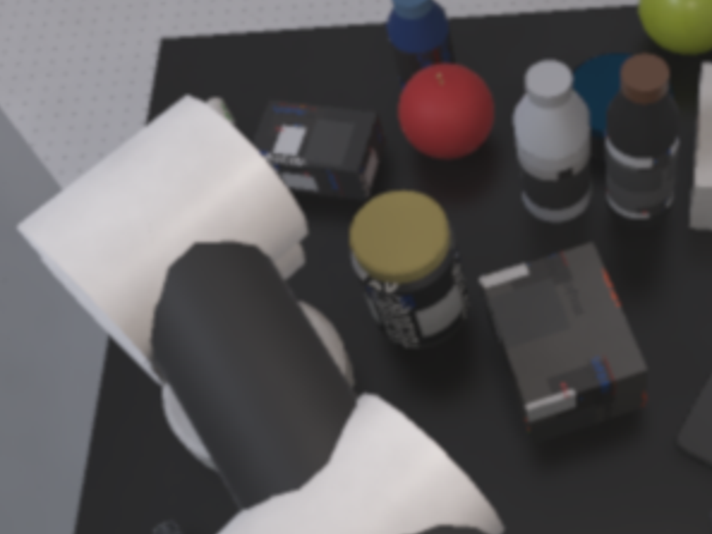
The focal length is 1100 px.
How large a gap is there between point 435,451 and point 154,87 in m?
0.556

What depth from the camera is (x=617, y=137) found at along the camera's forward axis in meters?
0.710

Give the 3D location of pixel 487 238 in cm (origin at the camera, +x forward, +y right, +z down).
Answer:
(81.2, 9.7, -2.1)

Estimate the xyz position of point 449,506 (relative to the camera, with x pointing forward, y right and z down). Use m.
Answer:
(0.478, 0.041, 0.103)

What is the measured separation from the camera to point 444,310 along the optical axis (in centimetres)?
73.9

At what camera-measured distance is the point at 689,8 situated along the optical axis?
2.640 ft

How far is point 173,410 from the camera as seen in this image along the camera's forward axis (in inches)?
29.64

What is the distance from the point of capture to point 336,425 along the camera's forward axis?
50.3 centimetres

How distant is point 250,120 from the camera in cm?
91.0

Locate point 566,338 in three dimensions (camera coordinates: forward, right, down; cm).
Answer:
(69.3, 13.4, 4.6)

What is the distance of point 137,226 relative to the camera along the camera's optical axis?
52.6 cm

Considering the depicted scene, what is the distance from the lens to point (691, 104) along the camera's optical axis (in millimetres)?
837

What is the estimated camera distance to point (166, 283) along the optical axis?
528 millimetres
